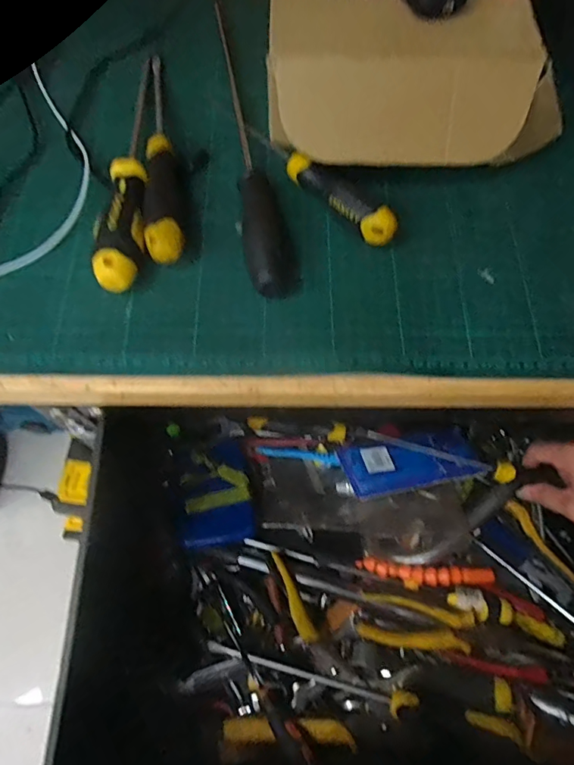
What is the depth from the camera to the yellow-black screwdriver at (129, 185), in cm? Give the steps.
Edges: (149, 57), (118, 294)
Actual size parallel to the image plane ≈ 19.1 cm
Size in pixels = √((149 − 118)² + (294 − 57)²) = 239 px
Focal length ≈ 480 px
Distance = focal length × actual size / size in pixels = 480 × 19.1 / 239 = 38.4 cm
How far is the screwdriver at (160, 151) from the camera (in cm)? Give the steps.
Edges: (160, 58), (160, 264)
Actual size parallel to the image plane ≈ 16.8 cm
Size in pixels = 264 − 58 = 206 px
Distance = focal length × actual size / size in pixels = 480 × 16.8 / 206 = 39.1 cm
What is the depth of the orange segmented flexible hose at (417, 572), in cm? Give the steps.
Edges: (356, 567), (496, 581)
Actual size parallel to the image plane ≈ 14.5 cm
Size in pixels = √((496 − 356)² + (581 − 567)²) = 141 px
Distance = focal length × actual size / size in pixels = 480 × 14.5 / 141 = 49.4 cm
